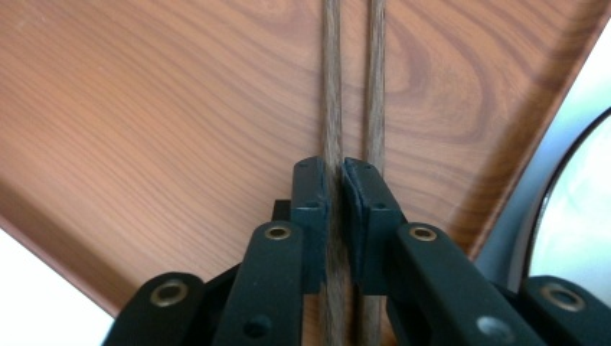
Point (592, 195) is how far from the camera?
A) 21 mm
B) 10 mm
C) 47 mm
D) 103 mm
D)
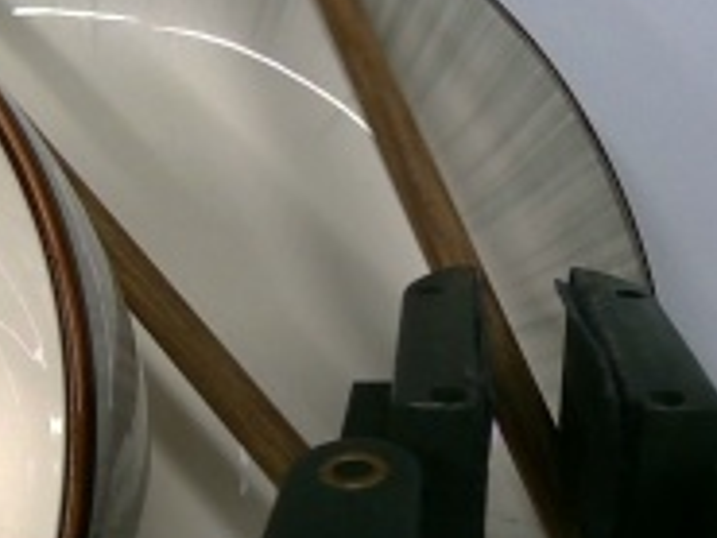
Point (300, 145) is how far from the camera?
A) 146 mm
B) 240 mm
A)
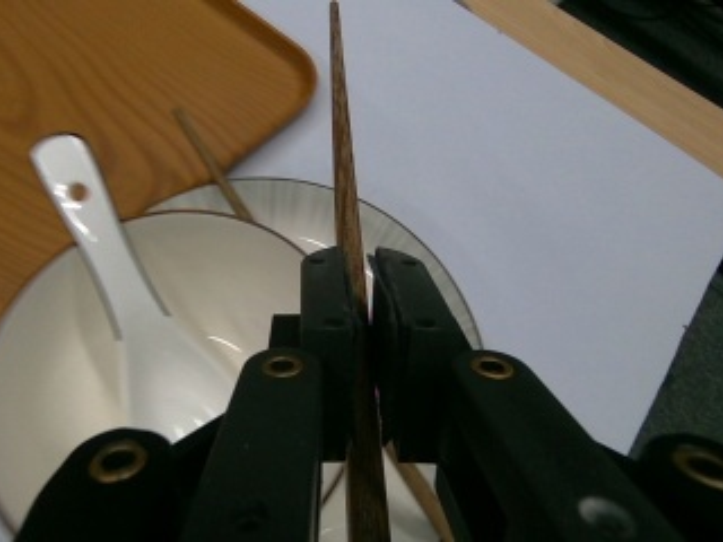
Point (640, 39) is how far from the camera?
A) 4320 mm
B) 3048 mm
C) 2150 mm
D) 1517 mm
D)
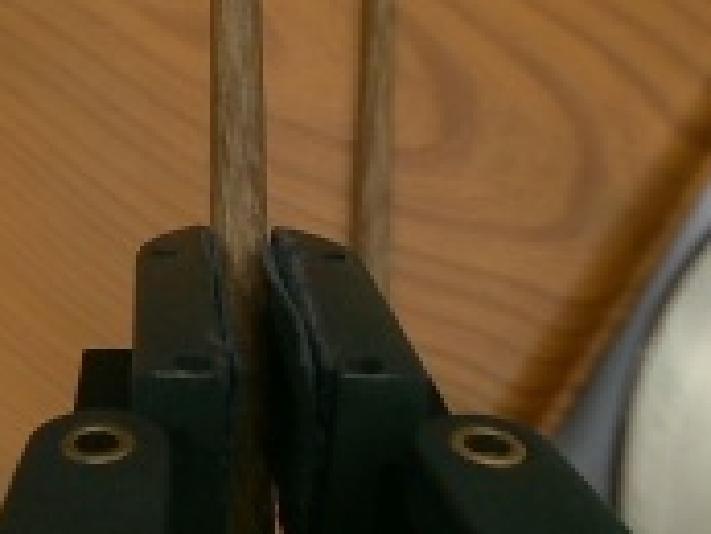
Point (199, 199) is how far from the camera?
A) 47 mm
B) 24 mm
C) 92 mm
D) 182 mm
D)
